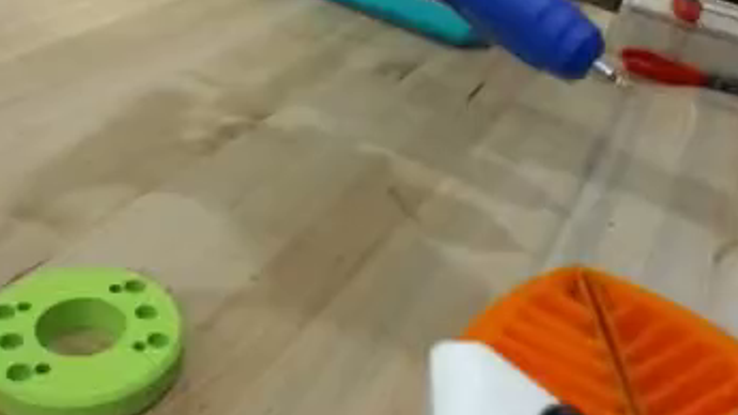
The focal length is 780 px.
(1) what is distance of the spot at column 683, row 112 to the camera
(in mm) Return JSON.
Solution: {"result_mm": 684}
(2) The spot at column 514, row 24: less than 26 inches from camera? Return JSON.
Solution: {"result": true}
